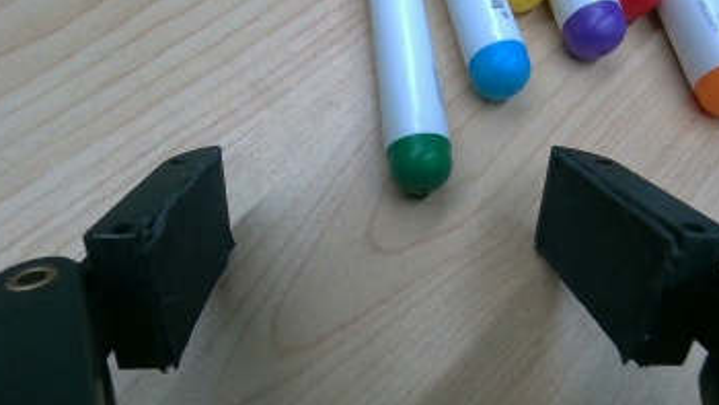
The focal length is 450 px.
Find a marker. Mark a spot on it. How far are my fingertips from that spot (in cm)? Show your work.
Where the fingertips would meet: at (377, 173), depth ~ 10.8 cm
Marker: at (409, 101), depth ~ 10.2 cm
Forward = object depth - fingertip depth = 10.2 - 10.8 = -0.6 cm
Right of the fingertips ~ 0.7 cm
Down from the fingertips ~ -1.6 cm
Distance = sqrt(forward**2 + right**2 + down**2) = sqrt((-0.6)**2 + 0.7**2 + (-1.6)**2) = 1.8 cm
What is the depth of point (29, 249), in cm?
10.1
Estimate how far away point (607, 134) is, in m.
0.116
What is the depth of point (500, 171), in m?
0.111
